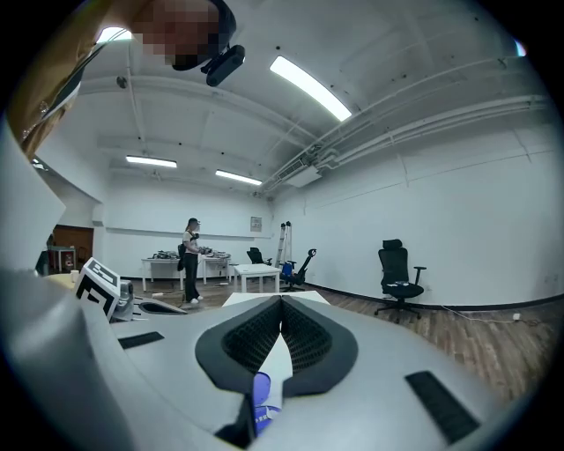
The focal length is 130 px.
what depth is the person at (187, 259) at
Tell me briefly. From the viewpoint of this photo, the person at (187, 259) is 2.11 m away.
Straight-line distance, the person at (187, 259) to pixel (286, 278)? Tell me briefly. Going straight from the person at (187, 259) to pixel (286, 278) covers 2.02 m.
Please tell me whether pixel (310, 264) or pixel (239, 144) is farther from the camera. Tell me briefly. Of pixel (310, 264) and pixel (239, 144), the more remote from the camera is pixel (310, 264).
